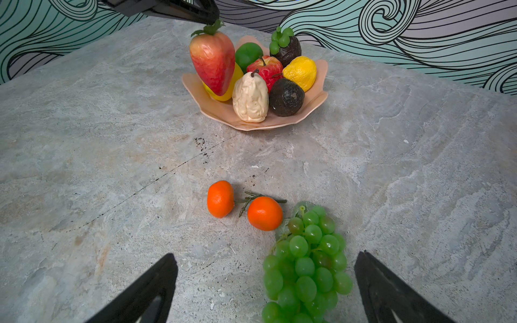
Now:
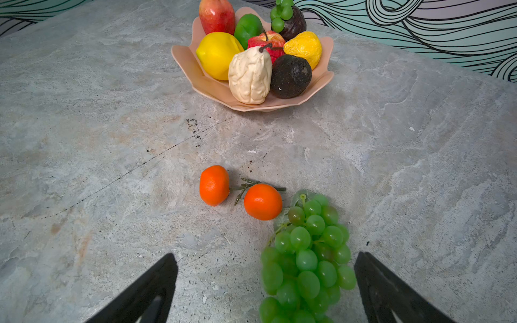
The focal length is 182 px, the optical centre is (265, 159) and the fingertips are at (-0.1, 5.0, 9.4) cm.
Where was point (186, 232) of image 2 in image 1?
[195, 243]
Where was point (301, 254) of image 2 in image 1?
[300, 261]
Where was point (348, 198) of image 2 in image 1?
[345, 209]
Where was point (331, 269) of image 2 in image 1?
[328, 275]
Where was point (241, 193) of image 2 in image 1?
[244, 205]
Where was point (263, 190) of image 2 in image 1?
[265, 202]
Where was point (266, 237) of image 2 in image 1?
[268, 247]
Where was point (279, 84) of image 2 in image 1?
[273, 104]
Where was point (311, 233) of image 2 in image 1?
[309, 241]
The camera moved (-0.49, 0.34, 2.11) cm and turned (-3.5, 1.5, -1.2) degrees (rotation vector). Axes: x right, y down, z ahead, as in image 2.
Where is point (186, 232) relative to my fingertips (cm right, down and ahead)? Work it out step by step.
In image 1: (195, 243)
Lens distortion: small
Without the rotation = (195, 243) rotated by (3.5, -1.5, 1.2) degrees = (190, 229)
Parallax in x = 190 - 186 = 4 px, too small to triangulate
Estimated depth ~ 20.6 cm
Right of the camera ~ -9.0 cm
Down from the camera ~ 7.8 cm
Offset = (right, down, depth) - fingertips = (-9.0, 7.8, 20.6) - (-0.1, 5.0, 9.4) = (-8.9, 2.8, 11.2) cm
Would closing now pinch that exact spot? no
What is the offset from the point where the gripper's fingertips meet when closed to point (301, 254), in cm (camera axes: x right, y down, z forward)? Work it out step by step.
In image 1: (300, 261)
Lens distortion: small
Without the rotation = (300, 261) rotated by (3.5, -1.5, 1.2) degrees = (292, 247)
Parallax in x = 292 - 301 = -9 px, too small to triangulate
Estimated depth ~ 15.5 cm
Right of the camera ~ 3.0 cm
Down from the camera ~ 7.6 cm
Offset = (right, down, depth) - fingertips = (3.0, 7.6, 15.5) - (-0.1, 5.0, 9.4) = (3.1, 2.6, 6.1) cm
Would closing now pinch that exact spot? no
